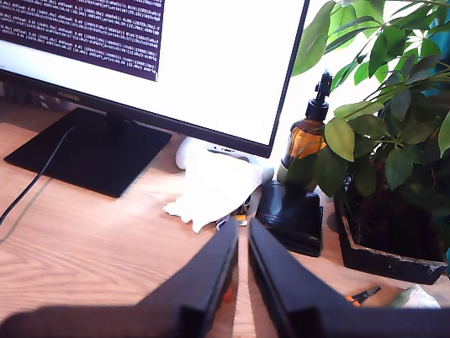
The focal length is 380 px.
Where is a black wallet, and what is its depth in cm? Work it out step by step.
Location: (290, 211)
Edge pixels: (258, 209), (321, 225)
Apparent size = √((321 - 258)² + (225 - 209)²) = 65 px
Physical size ≈ 8.8 cm
Depth = focal length × physical size / apparent size = 380 × 8.8 / 65 = 51.4 cm
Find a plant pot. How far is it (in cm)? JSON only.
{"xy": [367, 260], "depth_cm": 47.5}
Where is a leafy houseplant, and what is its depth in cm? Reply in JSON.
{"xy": [417, 146], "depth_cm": 39.1}
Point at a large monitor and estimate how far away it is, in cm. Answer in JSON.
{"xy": [174, 37], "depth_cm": 43.9}
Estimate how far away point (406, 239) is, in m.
0.525
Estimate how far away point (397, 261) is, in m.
0.466
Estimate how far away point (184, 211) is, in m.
0.514
